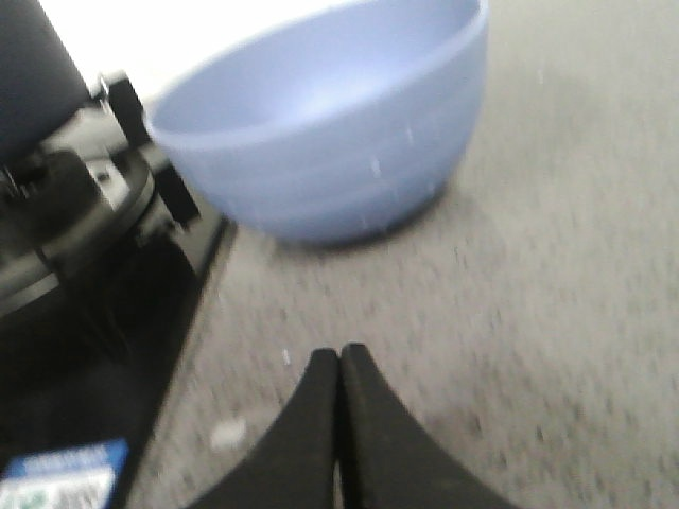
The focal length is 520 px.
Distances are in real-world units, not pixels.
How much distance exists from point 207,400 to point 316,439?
0.120 m

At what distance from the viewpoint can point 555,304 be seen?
0.568 feet

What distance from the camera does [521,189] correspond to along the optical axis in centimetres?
23.2

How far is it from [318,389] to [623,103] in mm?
247

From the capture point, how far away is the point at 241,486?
0.215 feet

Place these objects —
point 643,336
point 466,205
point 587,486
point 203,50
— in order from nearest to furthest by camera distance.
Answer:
point 587,486, point 643,336, point 466,205, point 203,50

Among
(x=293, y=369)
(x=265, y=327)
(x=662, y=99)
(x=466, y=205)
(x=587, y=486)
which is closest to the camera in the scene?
(x=587, y=486)

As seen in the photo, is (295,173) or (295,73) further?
(295,73)

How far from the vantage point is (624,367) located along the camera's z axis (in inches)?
5.83

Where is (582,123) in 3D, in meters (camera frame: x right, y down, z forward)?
(0.119, -0.060, 0.261)

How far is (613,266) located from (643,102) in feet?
0.418

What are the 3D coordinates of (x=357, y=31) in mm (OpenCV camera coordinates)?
(7, -113, 278)

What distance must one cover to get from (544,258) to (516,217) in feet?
0.095

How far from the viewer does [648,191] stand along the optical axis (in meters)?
0.205

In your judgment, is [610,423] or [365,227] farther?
[365,227]

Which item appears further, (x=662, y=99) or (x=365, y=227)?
(x=662, y=99)

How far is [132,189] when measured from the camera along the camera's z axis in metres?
0.338

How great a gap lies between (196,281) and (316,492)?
7.67 inches

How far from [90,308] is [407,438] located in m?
0.224

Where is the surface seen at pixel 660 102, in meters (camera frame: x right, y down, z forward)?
(0.155, -0.069, 0.257)

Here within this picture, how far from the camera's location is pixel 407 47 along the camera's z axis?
26.7 centimetres

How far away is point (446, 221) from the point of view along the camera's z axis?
22.9 cm

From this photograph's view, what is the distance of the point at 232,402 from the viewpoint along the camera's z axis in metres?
0.181
